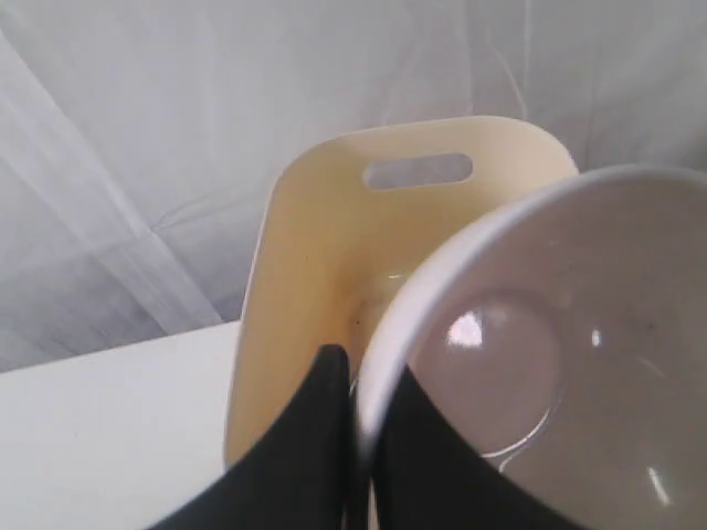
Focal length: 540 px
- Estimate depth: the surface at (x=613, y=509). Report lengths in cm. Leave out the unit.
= 14.7
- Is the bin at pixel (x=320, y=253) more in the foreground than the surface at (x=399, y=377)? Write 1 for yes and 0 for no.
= 0
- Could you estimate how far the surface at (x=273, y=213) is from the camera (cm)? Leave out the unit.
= 29.7
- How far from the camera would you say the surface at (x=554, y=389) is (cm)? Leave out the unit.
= 16.1
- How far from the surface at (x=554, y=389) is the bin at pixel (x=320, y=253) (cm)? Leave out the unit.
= 22.3
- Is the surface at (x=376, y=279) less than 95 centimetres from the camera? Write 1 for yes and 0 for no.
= 1
